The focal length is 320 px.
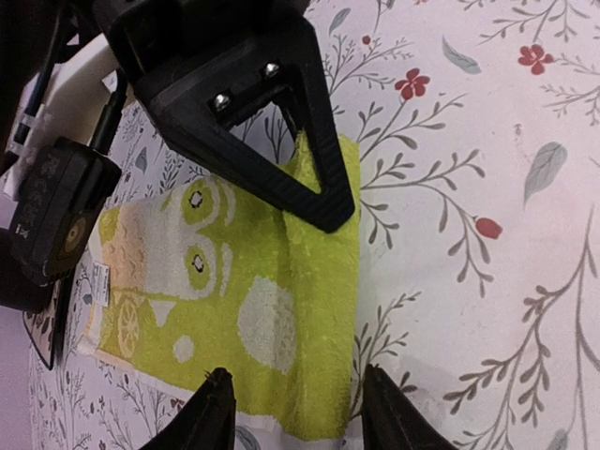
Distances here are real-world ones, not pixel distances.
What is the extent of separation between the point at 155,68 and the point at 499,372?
6.07 inches

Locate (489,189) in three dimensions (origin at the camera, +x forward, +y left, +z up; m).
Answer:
(0.107, -0.073, 0.012)

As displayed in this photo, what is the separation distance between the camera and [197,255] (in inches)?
6.35

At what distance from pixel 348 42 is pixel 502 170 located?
0.387 ft

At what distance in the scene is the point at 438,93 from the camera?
129mm

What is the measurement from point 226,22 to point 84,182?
2.78 inches

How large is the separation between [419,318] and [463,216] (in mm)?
42

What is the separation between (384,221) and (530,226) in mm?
58

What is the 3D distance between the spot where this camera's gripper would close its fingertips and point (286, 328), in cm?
3.1

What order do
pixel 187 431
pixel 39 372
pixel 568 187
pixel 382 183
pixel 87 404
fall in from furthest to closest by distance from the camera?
pixel 39 372 → pixel 87 404 → pixel 382 183 → pixel 568 187 → pixel 187 431

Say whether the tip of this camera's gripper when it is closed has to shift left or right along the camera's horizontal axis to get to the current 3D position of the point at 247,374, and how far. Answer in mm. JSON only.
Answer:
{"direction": "left", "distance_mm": 22}

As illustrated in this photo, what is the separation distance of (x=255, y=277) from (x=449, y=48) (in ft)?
0.48

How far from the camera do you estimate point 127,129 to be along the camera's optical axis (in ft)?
1.02

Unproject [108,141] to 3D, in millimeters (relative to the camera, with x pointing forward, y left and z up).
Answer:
(105, 72, 30)

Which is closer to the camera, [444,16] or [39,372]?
[444,16]

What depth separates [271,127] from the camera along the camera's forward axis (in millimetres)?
181

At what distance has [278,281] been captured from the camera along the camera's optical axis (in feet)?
0.43

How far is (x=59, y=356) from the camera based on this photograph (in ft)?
0.91

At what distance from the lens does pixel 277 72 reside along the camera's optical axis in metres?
0.10

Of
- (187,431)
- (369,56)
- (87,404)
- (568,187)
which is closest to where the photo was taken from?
(187,431)

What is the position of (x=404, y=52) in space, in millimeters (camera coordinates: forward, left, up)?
(146, -56, 88)

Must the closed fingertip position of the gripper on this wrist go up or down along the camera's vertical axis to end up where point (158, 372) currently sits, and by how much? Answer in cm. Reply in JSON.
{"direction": "down", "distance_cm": 3.4}

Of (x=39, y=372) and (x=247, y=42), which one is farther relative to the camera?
(x=39, y=372)

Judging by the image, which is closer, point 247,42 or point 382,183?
point 247,42

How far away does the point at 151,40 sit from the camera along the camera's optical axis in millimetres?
79

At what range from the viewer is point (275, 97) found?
12.3 centimetres

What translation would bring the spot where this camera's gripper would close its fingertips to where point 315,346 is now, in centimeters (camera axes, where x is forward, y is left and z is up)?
(0.1, -0.5, 1.2)
